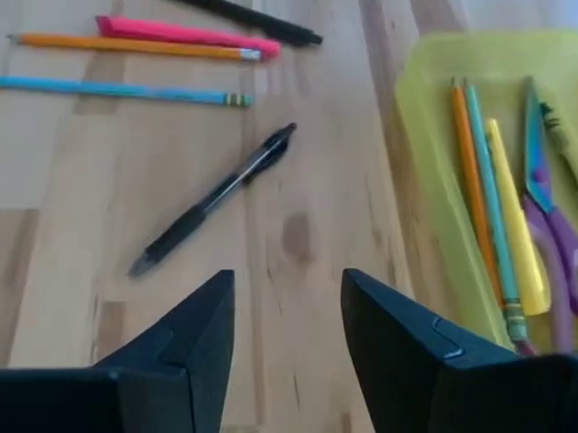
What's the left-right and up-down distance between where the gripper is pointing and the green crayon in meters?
Right 0.206m, up 0.000m.
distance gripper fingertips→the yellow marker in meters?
About 0.188m.
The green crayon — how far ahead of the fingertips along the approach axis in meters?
About 0.163m.
